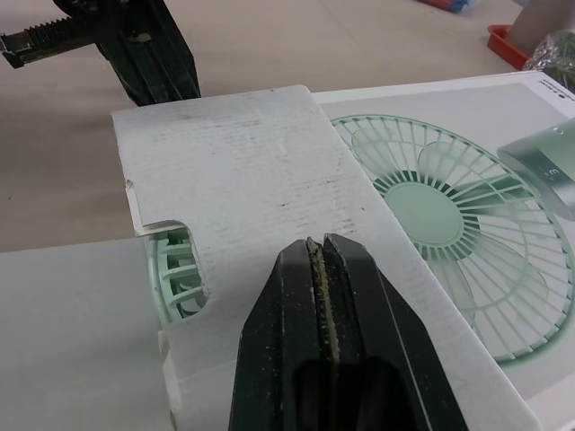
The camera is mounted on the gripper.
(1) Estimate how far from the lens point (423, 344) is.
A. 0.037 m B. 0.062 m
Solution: B
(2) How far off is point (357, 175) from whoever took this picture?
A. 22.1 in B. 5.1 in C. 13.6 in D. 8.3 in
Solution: B
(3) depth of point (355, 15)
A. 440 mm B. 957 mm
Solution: A
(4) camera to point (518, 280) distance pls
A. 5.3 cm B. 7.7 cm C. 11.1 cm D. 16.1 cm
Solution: C
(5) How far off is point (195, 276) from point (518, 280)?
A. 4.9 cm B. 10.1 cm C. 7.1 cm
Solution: B
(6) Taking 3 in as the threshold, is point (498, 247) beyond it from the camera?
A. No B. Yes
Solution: B
